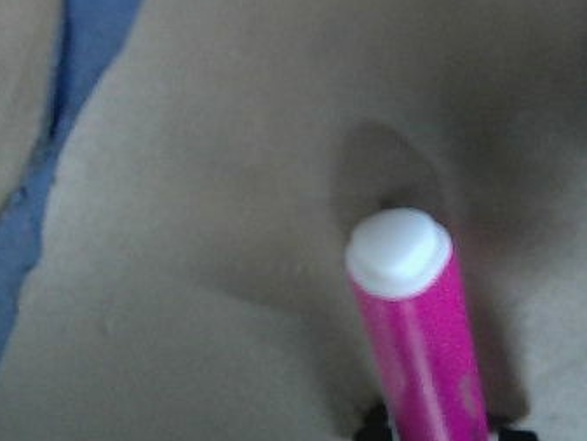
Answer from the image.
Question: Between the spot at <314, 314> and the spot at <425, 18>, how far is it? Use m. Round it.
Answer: 0.06 m

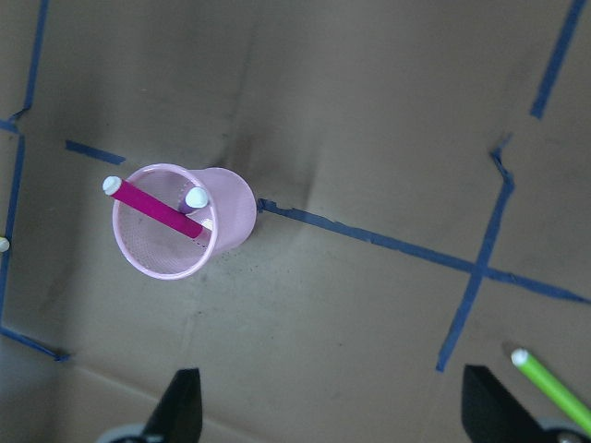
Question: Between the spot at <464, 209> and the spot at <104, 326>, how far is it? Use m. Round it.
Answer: 0.39 m

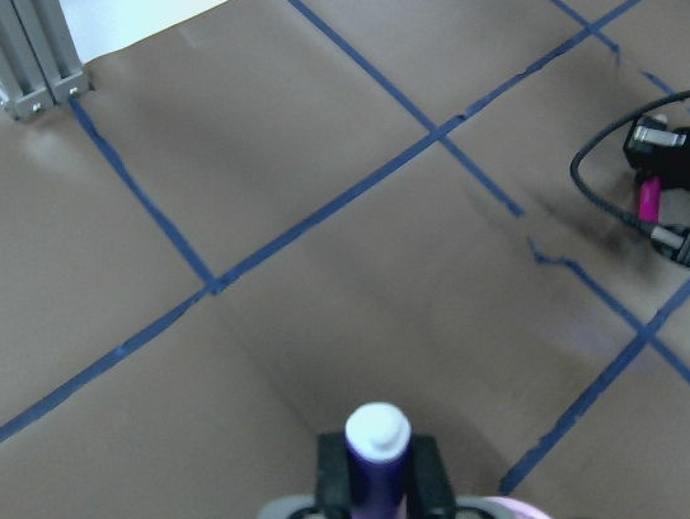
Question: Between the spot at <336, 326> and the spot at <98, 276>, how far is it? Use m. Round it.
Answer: 0.18 m

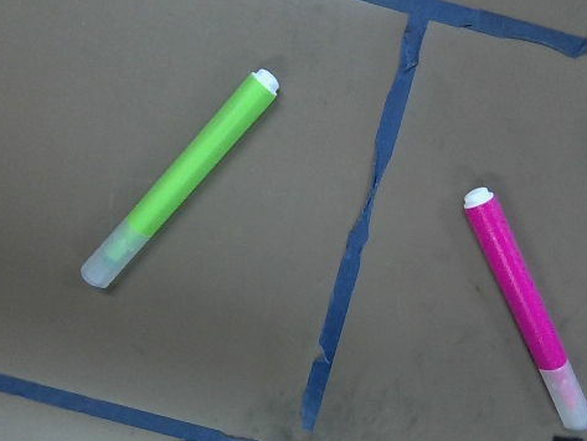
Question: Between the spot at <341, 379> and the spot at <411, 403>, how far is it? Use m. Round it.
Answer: 0.04 m

